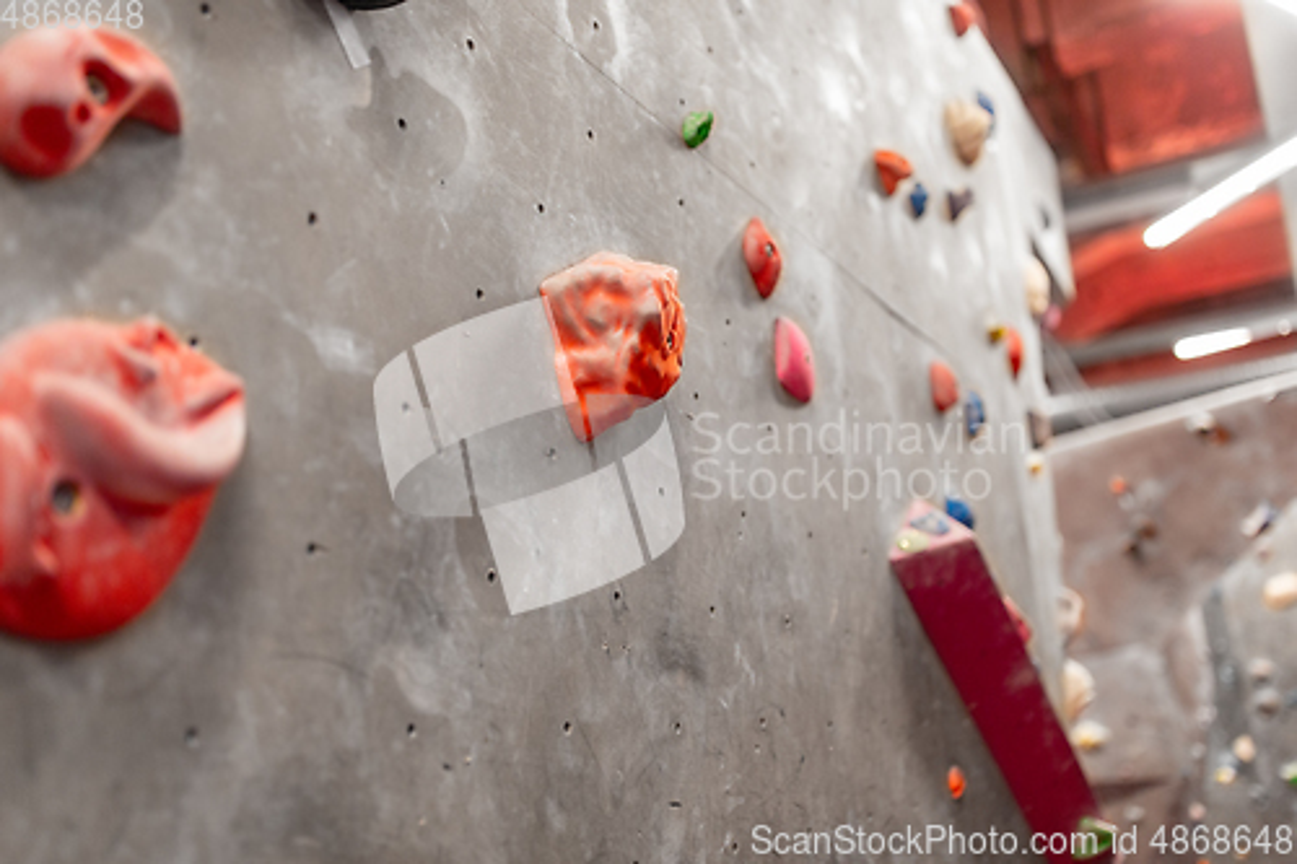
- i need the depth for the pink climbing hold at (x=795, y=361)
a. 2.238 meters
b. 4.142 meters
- a
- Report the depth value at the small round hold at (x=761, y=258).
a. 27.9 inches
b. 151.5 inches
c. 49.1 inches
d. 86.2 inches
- d
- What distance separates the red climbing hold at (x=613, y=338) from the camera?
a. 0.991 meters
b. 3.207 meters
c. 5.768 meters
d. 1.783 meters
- d
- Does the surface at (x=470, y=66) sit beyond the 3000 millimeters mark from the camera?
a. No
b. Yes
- a
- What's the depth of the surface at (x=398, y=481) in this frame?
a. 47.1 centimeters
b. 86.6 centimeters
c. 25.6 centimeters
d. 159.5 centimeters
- d
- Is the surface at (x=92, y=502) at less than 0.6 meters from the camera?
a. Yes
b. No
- b
